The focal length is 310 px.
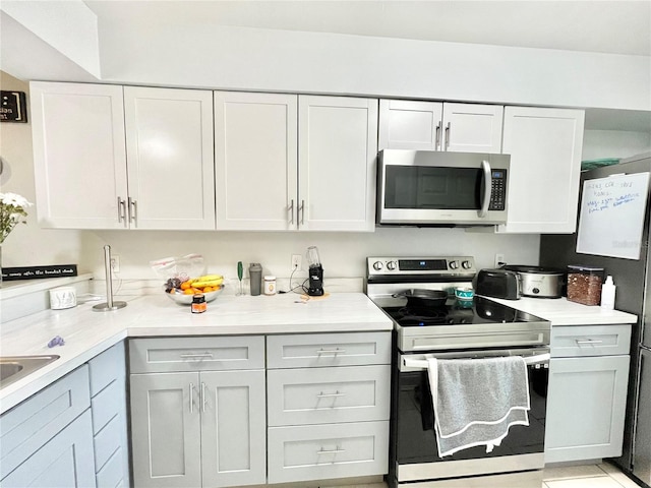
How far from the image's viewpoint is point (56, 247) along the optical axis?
190cm

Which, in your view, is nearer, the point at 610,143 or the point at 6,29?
the point at 6,29

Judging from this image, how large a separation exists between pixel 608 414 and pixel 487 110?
185 centimetres

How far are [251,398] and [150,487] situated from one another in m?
0.65

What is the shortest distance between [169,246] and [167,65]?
1.04 m

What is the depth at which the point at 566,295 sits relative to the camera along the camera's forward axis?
2074 mm

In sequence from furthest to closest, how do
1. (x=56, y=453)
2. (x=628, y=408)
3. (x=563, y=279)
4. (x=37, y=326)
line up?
(x=563, y=279), (x=628, y=408), (x=37, y=326), (x=56, y=453)

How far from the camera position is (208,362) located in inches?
57.5

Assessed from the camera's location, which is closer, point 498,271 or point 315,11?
point 315,11

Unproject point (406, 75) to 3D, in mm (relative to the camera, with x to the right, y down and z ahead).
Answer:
(452, -940, 1730)

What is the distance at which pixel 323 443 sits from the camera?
1.54 metres

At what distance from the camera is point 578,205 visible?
201cm

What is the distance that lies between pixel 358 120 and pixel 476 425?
5.48 feet

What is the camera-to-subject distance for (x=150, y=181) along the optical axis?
1.68 meters

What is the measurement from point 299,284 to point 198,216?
0.78 metres

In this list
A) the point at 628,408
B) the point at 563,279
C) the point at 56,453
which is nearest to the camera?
the point at 56,453

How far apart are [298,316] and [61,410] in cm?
94

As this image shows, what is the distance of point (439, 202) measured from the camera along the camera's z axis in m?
1.77

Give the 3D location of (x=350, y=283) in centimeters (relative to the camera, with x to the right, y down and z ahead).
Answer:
(17, 27, 212)

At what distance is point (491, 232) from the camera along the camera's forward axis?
198cm

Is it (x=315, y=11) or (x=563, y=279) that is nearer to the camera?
(x=315, y=11)

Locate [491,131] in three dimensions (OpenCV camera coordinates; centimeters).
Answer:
(98, -66, 183)

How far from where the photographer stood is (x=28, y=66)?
1.44 meters
